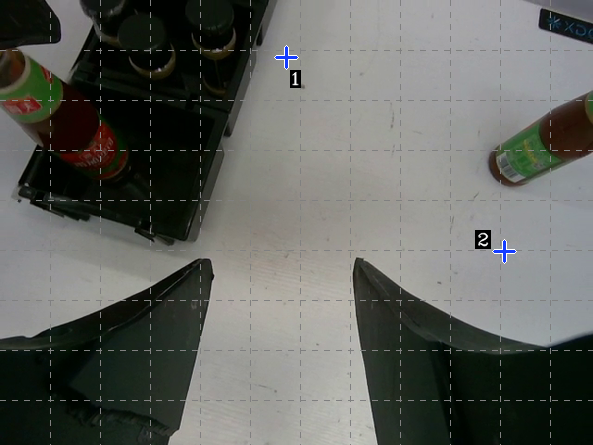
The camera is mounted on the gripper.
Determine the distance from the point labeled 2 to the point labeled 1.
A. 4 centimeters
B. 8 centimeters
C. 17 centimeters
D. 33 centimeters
D.
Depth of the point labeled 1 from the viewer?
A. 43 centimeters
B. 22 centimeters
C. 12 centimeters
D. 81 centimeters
A.
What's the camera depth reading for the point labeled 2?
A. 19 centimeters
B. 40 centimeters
B.
